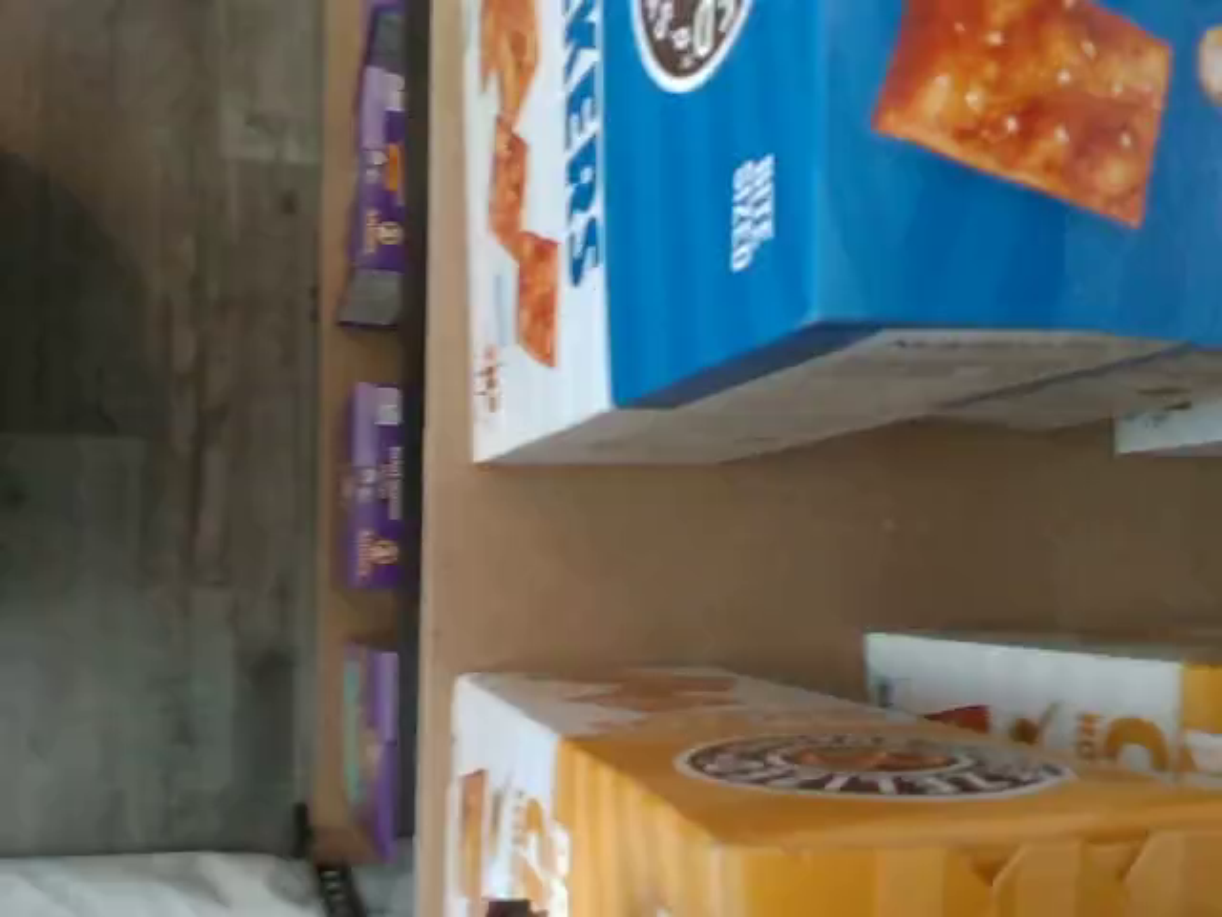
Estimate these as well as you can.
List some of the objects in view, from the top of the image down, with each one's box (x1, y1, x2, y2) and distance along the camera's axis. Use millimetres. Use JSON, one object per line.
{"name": "blue snack box", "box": [464, 0, 1222, 462], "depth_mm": 162}
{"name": "purple box", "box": [338, 0, 407, 327], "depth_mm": 782}
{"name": "purple box", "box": [342, 382, 405, 590], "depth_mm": 763}
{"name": "white and orange box", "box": [867, 632, 1222, 787], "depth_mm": 241}
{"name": "purple box", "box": [344, 644, 401, 860], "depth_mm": 795}

